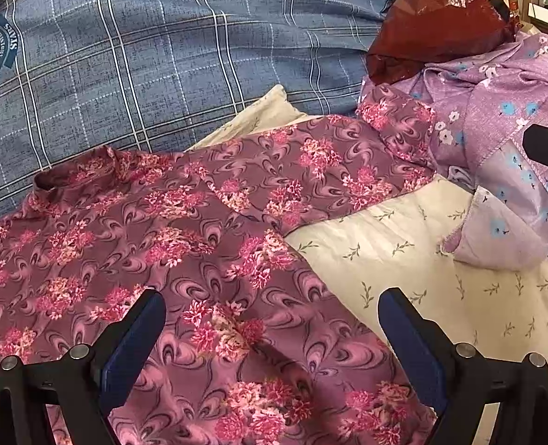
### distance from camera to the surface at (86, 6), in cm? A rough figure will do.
Its depth is about 28 cm.

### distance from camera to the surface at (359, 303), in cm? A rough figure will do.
27 cm.

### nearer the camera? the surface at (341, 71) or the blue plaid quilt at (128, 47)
Should be the blue plaid quilt at (128, 47).

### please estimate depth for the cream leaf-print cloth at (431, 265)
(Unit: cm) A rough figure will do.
Around 29 cm.

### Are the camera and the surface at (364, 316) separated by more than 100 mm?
yes

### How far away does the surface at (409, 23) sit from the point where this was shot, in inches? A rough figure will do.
That's 16 in.

